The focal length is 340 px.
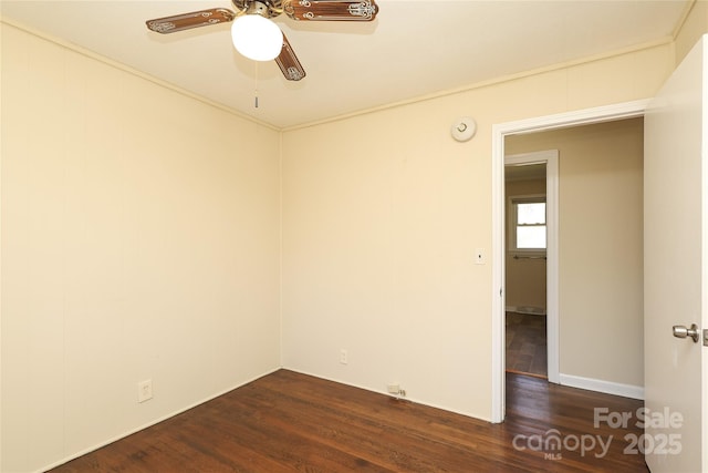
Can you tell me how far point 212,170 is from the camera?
8.84ft

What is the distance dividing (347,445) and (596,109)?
8.20 ft

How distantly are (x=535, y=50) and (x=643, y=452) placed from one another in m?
2.40

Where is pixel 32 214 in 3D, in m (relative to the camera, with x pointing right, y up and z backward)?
(-1.68, 0.12, -1.78)

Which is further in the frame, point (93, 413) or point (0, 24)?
point (93, 413)

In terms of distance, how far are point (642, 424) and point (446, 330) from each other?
4.48 ft

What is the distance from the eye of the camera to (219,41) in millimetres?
1899

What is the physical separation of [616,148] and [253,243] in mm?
3149

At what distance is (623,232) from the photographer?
9.08 feet

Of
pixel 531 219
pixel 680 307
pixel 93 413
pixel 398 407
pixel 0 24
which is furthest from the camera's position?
pixel 531 219

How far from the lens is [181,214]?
2.48 metres

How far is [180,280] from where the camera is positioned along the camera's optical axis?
8.13ft

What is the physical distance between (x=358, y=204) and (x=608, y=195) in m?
2.07

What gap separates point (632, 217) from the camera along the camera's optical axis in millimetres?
2732

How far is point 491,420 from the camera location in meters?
2.31

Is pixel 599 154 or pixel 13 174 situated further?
pixel 599 154

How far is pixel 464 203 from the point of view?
2434 millimetres

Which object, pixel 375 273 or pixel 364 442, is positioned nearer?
pixel 364 442

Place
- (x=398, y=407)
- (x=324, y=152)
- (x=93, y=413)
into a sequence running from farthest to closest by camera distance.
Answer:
(x=324, y=152), (x=398, y=407), (x=93, y=413)

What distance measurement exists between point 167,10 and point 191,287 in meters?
1.76

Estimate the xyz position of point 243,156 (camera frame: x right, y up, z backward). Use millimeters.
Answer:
(-955, 691, -2957)

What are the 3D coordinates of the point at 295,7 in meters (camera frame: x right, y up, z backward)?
(-0.21, 0.84, -1.25)

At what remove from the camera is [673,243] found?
4.83 ft
